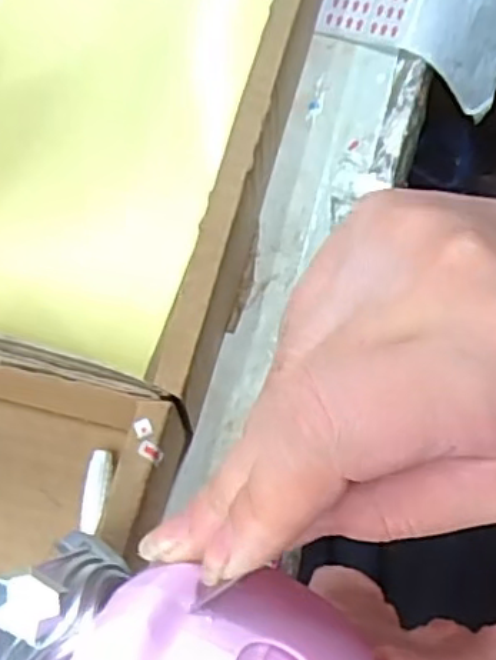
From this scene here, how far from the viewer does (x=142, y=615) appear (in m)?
0.164

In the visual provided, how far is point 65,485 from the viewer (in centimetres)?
31.4

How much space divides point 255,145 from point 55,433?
0.450 ft

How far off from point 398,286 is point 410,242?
0.012m

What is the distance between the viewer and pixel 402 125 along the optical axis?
0.373 metres

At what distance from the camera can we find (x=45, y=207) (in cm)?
34.8

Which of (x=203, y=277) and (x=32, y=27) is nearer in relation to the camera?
(x=203, y=277)

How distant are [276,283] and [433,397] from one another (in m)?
0.209

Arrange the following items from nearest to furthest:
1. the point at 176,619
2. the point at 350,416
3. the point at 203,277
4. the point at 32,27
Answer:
the point at 350,416, the point at 176,619, the point at 203,277, the point at 32,27

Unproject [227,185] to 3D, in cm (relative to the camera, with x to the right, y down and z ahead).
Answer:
(-0.7, -5.2, 30.0)

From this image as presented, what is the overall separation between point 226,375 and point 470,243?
0.189 m

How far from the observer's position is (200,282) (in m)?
0.288

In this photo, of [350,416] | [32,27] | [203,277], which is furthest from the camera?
[32,27]

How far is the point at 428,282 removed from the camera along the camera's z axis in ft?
0.509

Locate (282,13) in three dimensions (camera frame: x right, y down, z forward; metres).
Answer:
(0.013, -0.122, 0.327)

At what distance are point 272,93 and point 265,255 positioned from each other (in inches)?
2.70

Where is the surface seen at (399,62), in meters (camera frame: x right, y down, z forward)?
(0.070, -0.123, 0.386)

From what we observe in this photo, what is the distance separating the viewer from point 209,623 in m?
0.166

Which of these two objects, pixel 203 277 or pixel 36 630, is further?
pixel 203 277

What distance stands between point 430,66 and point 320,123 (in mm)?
62

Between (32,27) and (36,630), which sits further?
(32,27)

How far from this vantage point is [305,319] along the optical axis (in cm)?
18.3

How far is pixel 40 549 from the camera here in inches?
12.00
